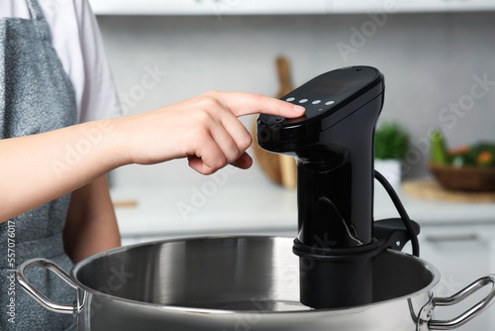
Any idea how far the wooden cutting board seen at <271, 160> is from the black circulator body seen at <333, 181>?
1.94 metres.
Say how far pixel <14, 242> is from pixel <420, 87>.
2.04 metres.
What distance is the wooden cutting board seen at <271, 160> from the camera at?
2.82 metres.
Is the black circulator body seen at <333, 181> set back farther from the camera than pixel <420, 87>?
No.
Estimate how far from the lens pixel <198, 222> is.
2.29 metres.
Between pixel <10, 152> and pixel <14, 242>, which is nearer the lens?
Pixel <10, 152>.
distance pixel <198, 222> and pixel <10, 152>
1.37 metres.
